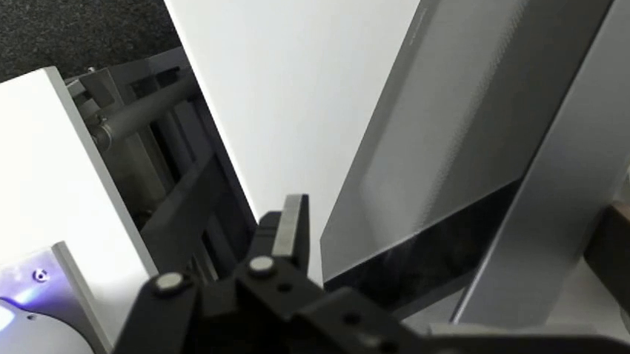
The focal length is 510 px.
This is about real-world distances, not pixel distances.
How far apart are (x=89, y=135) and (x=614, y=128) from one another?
542 mm

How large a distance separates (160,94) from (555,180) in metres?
0.84

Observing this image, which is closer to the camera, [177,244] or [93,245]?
[93,245]

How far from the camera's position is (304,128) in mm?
395

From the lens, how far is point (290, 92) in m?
0.39

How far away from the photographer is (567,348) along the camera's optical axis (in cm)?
8.4

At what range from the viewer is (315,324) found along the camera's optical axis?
9.0cm

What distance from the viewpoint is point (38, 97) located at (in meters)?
0.54

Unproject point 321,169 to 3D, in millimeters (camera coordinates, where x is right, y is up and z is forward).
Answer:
(5, 6, 405)

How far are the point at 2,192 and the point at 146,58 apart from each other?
0.69 meters

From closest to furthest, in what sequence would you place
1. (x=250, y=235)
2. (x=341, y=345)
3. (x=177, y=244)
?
(x=341, y=345) < (x=177, y=244) < (x=250, y=235)

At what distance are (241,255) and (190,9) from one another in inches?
39.96

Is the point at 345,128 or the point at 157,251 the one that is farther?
the point at 157,251

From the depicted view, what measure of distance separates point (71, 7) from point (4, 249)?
855 mm

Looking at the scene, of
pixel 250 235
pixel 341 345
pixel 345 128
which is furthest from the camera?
pixel 250 235

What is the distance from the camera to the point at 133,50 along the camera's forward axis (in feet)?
4.16

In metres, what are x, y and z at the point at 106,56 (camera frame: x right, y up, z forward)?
(-0.514, 0.299, 1.272)

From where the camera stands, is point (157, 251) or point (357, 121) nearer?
point (357, 121)

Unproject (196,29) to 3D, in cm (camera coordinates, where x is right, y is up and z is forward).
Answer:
(-8.6, 10.9, 37.3)

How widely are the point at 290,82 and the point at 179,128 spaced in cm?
88.9

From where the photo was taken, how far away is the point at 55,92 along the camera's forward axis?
0.54 m

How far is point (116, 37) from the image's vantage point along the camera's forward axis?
1.26 m

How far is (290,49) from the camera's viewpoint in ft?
1.24
